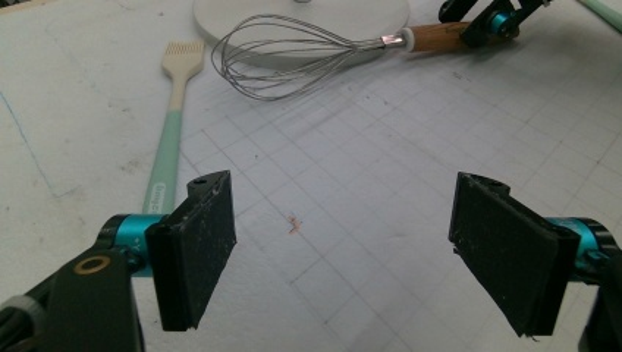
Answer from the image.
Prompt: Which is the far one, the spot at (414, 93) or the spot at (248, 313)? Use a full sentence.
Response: Between the spot at (248, 313) and the spot at (414, 93), the one that lies farther from the camera is the spot at (414, 93).

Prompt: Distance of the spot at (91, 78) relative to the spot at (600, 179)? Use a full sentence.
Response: From the spot at (600, 179) to the spot at (91, 78) it is 361 mm.

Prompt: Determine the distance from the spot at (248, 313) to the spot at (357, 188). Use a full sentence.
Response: A straight line from the spot at (248, 313) to the spot at (357, 188) would be 89 mm long.

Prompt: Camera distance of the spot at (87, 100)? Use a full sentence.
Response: The camera is separated from the spot at (87, 100) by 229 mm.

